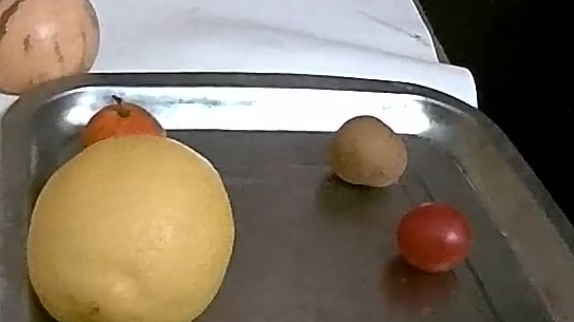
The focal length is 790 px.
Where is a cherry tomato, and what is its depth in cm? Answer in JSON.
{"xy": [431, 234], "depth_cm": 25.7}
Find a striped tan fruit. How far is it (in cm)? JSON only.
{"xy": [38, 36], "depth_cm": 29.0}
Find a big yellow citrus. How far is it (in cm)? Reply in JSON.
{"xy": [130, 239], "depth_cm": 19.4}
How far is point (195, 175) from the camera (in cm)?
21.0
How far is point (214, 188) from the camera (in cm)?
21.3
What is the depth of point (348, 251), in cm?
27.0
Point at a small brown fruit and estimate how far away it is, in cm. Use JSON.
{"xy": [364, 151], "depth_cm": 28.5}
